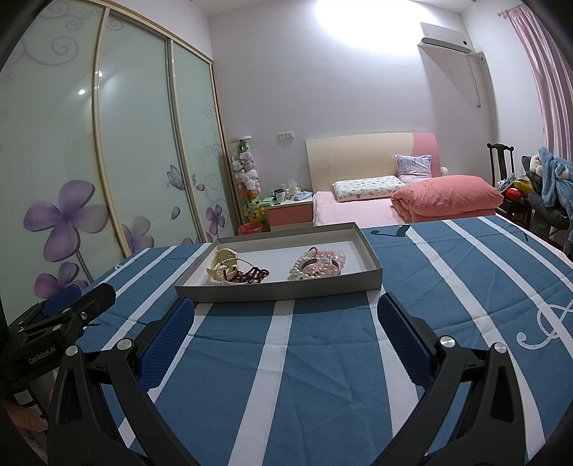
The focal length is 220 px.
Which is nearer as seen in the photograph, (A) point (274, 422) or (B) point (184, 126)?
(A) point (274, 422)

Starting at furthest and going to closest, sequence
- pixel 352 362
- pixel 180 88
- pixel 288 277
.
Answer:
pixel 180 88 → pixel 288 277 → pixel 352 362

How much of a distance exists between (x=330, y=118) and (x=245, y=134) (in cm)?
92.2

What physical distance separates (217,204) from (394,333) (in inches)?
82.86

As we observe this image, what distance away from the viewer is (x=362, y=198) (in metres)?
1.809

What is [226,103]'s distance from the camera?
6.948ft

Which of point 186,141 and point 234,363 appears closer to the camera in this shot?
point 234,363

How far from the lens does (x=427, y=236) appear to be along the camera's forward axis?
41.2 cm

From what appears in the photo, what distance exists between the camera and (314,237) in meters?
0.483

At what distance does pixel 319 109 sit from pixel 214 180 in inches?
51.28

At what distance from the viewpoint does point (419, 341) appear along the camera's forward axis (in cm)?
6.3

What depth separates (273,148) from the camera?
2250 mm

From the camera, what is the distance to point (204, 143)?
1.866m

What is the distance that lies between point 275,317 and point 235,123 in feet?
7.822

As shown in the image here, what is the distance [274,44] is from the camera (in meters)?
1.802

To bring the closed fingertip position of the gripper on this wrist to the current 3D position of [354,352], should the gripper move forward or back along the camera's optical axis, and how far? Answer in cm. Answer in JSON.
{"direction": "forward", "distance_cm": 7.4}

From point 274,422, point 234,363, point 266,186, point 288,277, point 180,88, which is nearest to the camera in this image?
point 274,422

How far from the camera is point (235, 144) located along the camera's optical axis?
220.0 centimetres

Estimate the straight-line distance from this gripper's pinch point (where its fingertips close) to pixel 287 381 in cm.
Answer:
12.3

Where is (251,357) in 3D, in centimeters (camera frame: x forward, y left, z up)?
(22.0, 3.9, -14.1)

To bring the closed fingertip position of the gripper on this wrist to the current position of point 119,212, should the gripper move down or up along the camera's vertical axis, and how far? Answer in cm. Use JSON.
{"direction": "up", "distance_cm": 14.5}

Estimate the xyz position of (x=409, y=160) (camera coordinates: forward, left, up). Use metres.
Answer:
(1.908, -1.256, 0.728)

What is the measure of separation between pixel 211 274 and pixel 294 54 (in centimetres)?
248.7

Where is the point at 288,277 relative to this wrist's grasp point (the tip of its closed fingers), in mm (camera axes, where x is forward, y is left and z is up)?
(240, -2, -39)

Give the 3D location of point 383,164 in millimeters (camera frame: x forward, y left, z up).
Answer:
(2068, -1010, 705)

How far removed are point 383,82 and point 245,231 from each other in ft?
7.193

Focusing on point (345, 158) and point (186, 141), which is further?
point (345, 158)
